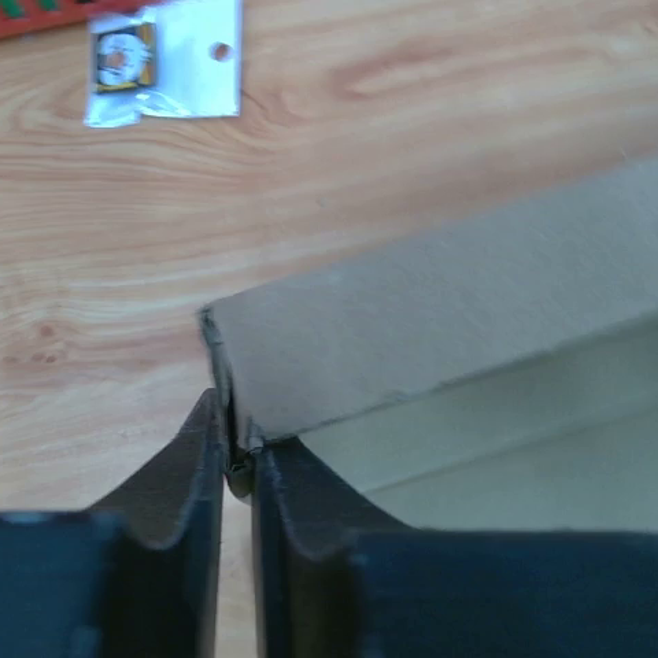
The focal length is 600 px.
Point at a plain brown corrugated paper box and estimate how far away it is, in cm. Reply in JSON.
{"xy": [432, 350], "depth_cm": 10.6}
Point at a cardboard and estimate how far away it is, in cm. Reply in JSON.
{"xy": [340, 342], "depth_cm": 11.2}
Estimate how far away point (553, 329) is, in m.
0.103
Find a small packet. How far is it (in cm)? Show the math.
Location: (166, 48)
Edge pixels: (91, 63), (239, 63)
Span in pixels = 239 - 91 = 148 px
Real span ≈ 6.2 cm
Distance = focal length * real span / span in pixels = 600 * 6.2 / 148 = 25.1 cm
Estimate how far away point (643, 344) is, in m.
0.222
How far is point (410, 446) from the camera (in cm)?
22.4
